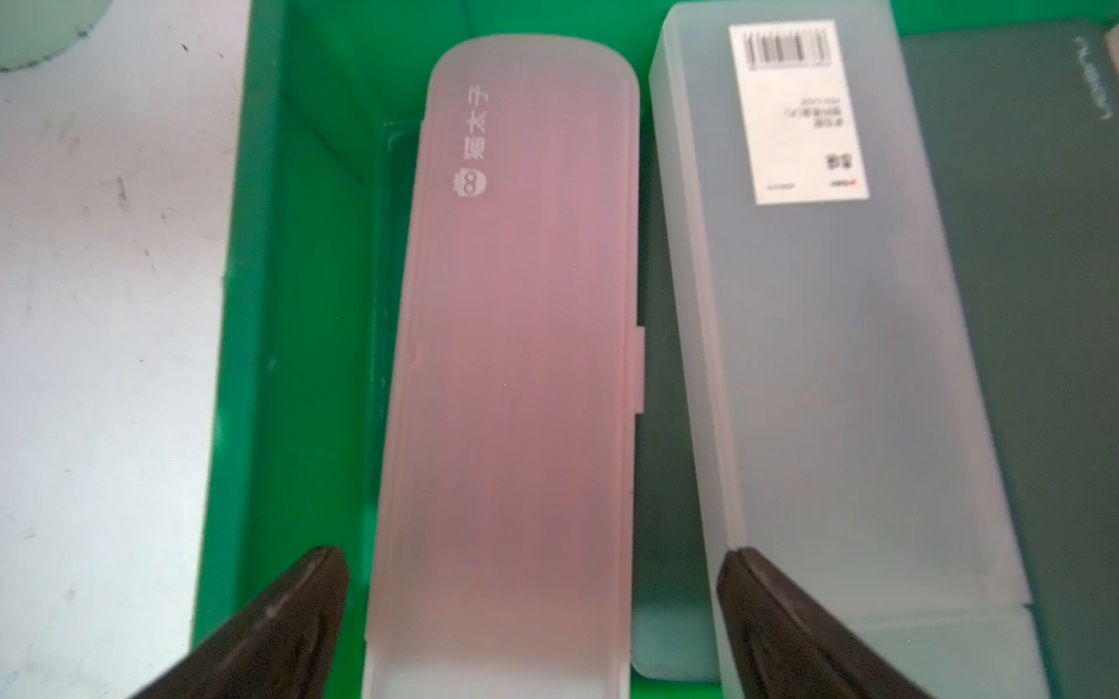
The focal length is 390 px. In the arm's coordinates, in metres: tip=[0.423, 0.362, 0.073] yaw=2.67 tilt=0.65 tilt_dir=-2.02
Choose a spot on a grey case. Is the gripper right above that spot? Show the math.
Grey case: at (817, 303)
Going straight down, the gripper lands at: (550, 553)
Offset right in the image ≈ 0.077 m
Offset up in the image ≈ 0.066 m
Image right, in the arm's axes = (cos(yaw), sin(yaw)) = (cos(2.67), sin(2.67)) = (-0.891, 0.454)
Image up, in the arm's axes = (-sin(yaw), cos(yaw)) = (-0.454, -0.891)
Move = offset right * image right + offset up * image up = 0.077 * (-0.891, 0.454) + 0.066 * (-0.454, -0.891) = (-0.099, -0.024) m
Target = tip + move = (0.423, 0.362) + (-0.099, -0.024) = (0.324, 0.338) m
Distance to move = sqrt((-0.099)^2 + (-0.024)^2) = 0.102 m
Lined up (within 0.02 m)? 0.102 >= 0.02, so no
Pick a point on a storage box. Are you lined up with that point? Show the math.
Storage box: at (284, 303)
Going straight down, the gripper lands at: (550, 553)
Offset right in the image ≈ -0.079 m
Offset up in the image ≈ 0.066 m
Image right, in the arm's axes = (cos(yaw), sin(yaw)) = (cos(2.67), sin(2.67)) = (-0.891, 0.454)
Image up, in the arm's axes = (-sin(yaw), cos(yaw)) = (-0.454, -0.891)
Move = offset right * image right + offset up * image up = -0.079 * (-0.891, 0.454) + 0.066 * (-0.454, -0.891) = (0.040, -0.095) m
Target = tip + move = (0.423, 0.362) + (0.040, -0.095) = (0.463, 0.267) m
Distance to move = sqrt(0.040^2 + (-0.095)^2) = 0.103 m
Lined up (within 0.02 m)? 0.103 >= 0.02, so no
